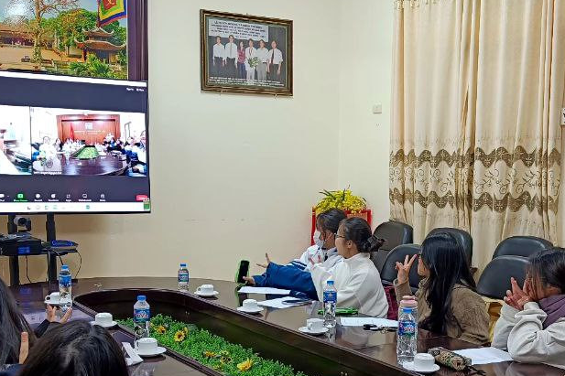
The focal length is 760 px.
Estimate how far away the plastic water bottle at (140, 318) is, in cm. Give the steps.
Endpoints: (141, 294), (141, 337)
Physical size ~ 19.1 cm
Size in pixels = 337 - 294 = 43 px
Depth = focal length * physical size / size in pixels = 760 * 19.1 / 43 = 337.6 cm
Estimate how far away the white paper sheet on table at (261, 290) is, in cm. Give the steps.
Endpoints: (238, 289), (290, 292)
Physical size ~ 29.1 cm
Size in pixels = sqrt((290 - 238)**2 + (292 - 289)**2) = 52 px
Depth = focal length * physical size / size in pixels = 760 * 29.1 / 52 = 425.3 cm
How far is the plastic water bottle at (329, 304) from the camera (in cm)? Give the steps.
Endpoints: (330, 278), (329, 331)
Physical size ~ 23.1 cm
Size in pixels = sqrt((330 - 329)**2 + (331 - 278)**2) = 53 px
Depth = focal length * physical size / size in pixels = 760 * 23.1 / 53 = 331.2 cm
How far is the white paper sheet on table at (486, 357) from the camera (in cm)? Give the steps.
Endpoints: (453, 351), (511, 360)
Physical size ~ 22.0 cm
Size in pixels = sqrt((511 - 453)**2 + (360 - 351)**2) = 59 px
Depth = focal length * physical size / size in pixels = 760 * 22.0 / 59 = 283.4 cm
